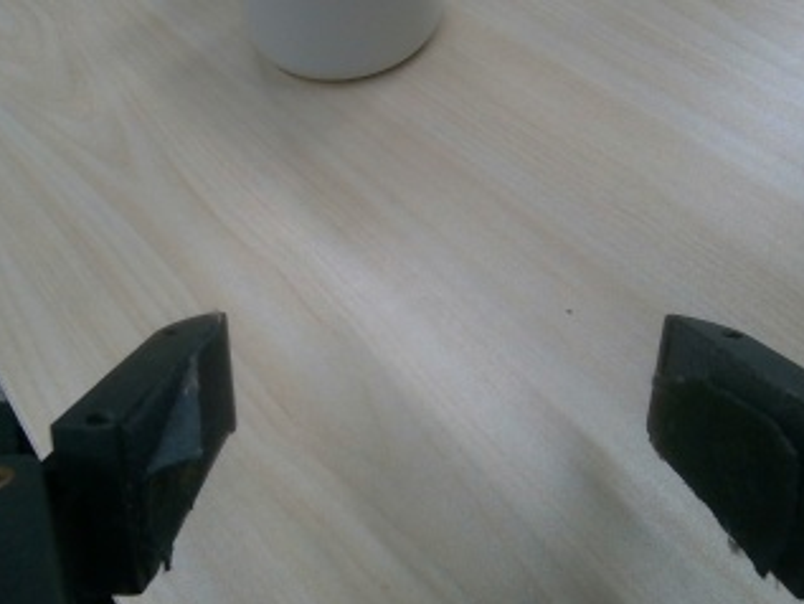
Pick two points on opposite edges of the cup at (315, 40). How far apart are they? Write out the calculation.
True span ~ 5.9 cm
Edge pixels: (254, 40), (424, 40)
Apparent span = 424 - 254 = 170 px
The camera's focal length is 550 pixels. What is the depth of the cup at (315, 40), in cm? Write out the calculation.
Distance from the camera = focal length * true span / apparent span = 550 * 5.9 / 170 = 19.1 cm
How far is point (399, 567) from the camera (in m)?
0.118
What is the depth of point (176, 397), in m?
0.074
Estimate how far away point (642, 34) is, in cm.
18.7
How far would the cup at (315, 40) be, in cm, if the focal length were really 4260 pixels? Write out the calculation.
Distance from the camera = focal length * true span / apparent span = 4260 * 5.9 / 170 = 147.8 cm
